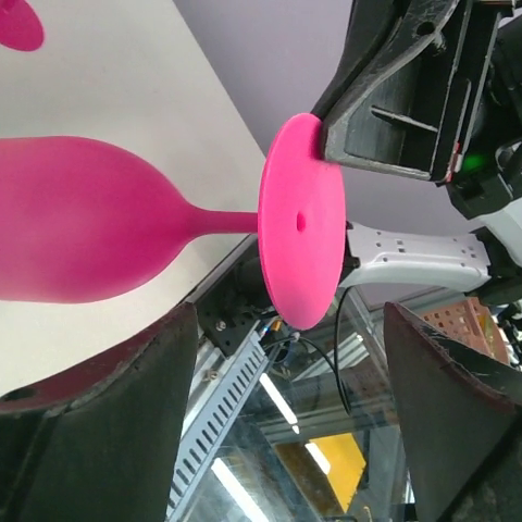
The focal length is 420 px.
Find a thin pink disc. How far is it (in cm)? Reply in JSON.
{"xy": [300, 196], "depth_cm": 13.9}
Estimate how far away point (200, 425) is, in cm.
40.4
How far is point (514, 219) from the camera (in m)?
0.405
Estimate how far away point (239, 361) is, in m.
0.482
